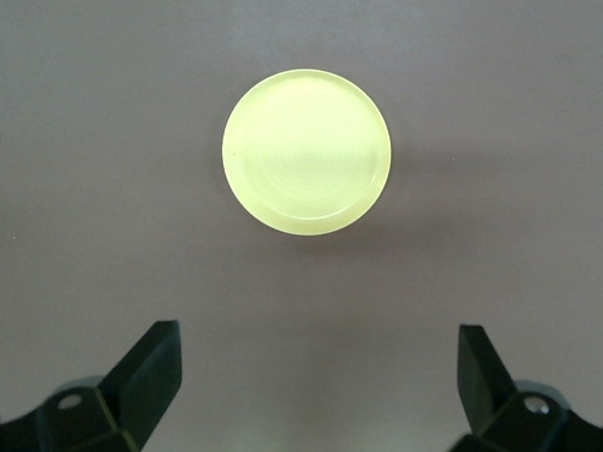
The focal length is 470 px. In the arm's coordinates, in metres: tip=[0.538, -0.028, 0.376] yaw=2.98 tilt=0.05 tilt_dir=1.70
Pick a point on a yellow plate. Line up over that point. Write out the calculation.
Yellow plate: at (306, 154)
Going straight down, the gripper lands at: (337, 161)
Gap right in the picture ≈ -0.034 m
Gap up in the picture ≈ 0.009 m
Picture right, in the arm's axes = (cos(yaw), sin(yaw)) = (cos(2.98), sin(2.98)) = (-0.987, 0.161)
Picture up, in the arm's axes = (-sin(yaw), cos(yaw)) = (-0.161, -0.987)
Move = gap right × picture right + gap up × picture up = -0.034 × (-0.987, 0.161) + 0.009 × (-0.161, -0.987) = (0.032, -0.014) m
Target = tip + move = (0.538, -0.028) + (0.032, -0.014) = (0.570, -0.042) m
Distance to move = √(0.032² + (-0.014)²) = 0.035 m
Lined up to begin with (within 0.02 m)? 0.035 ≥ 0.02, so no
